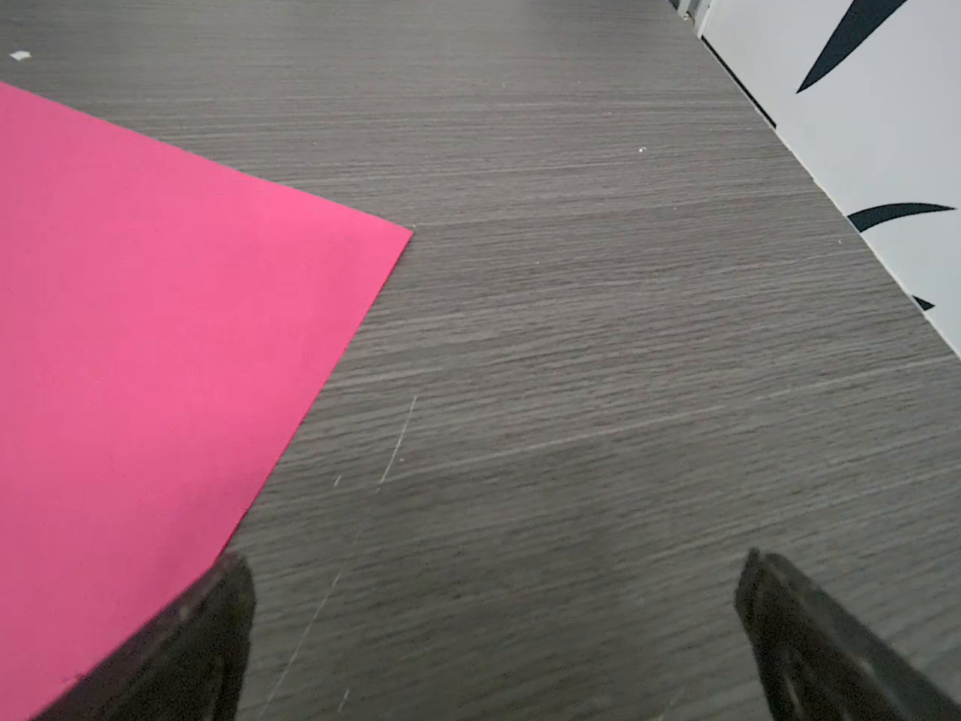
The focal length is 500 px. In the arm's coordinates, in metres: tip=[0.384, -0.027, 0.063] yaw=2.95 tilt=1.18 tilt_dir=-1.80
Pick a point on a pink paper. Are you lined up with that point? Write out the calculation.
Pink paper: pixel (92, 306)
Where the gripper would land if it went straight down: (497, 628)
Gap right in the image ≈ -0.142 m
Gap up in the image ≈ 0.082 m
Image right, in the arm's axes = (cos(yaw), sin(yaw)) = (cos(2.95), sin(2.95)) = (-0.982, 0.190)
Image up, in the arm's axes = (-sin(yaw), cos(yaw)) = (-0.190, -0.982)
Move = gap right × image right + gap up × image up = -0.142 × (-0.982, 0.190) + 0.082 × (-0.190, -0.982) = (0.124, -0.108) m
New position = tip + move = (0.384, -0.027) + (0.124, -0.108) = (0.508, -0.135) m
Distance to move = √(0.124² + (-0.108)²) = 0.164 m
Lined up (within 0.02 m)? 0.164 ≥ 0.02, so no
